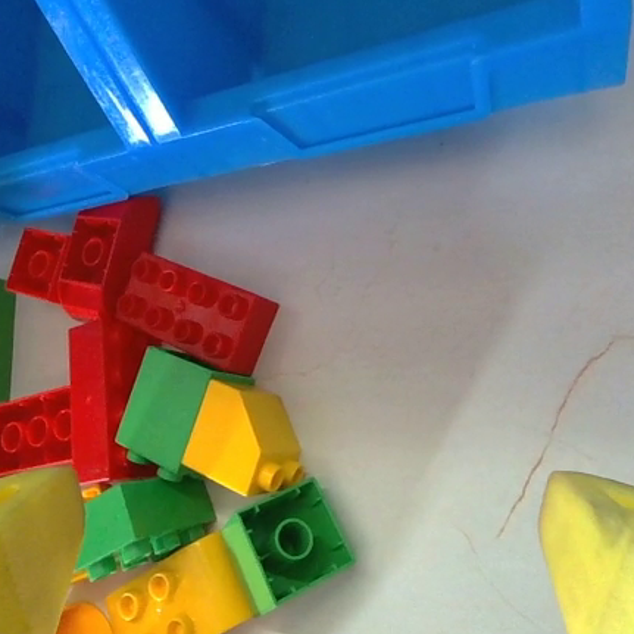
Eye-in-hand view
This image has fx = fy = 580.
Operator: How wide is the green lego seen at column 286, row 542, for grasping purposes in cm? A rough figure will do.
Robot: 4 centimeters
